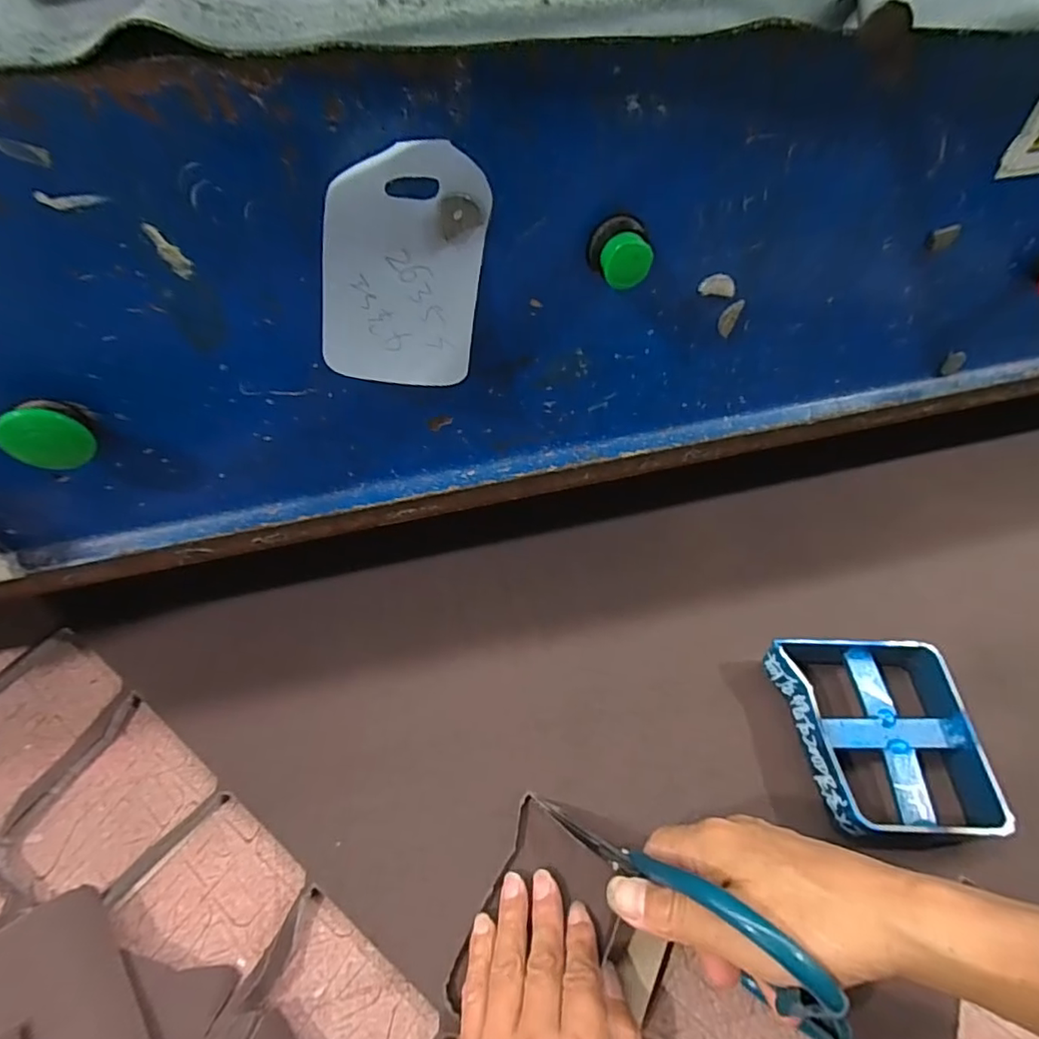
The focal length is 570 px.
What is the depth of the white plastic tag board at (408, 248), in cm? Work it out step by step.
Edge pixels: (406, 141), (406, 386)
True size ≈ 11.7 cm
Size in pixels = 386 − 141 = 245 px
Depth = focal length × true size ÷ size in pixels = 570 × 11.7 ÷ 245 = 27.2 cm
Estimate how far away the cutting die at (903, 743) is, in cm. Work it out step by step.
Edge pixels: (769, 646), (1013, 834)
True size ≈ 19.6 cm
Size in pixels = √((1013 − 769)² + (834 − 646)²) = 308 px
Depth = focal length × true size ÷ size in pixels = 570 × 19.6 ÷ 308 = 36.3 cm
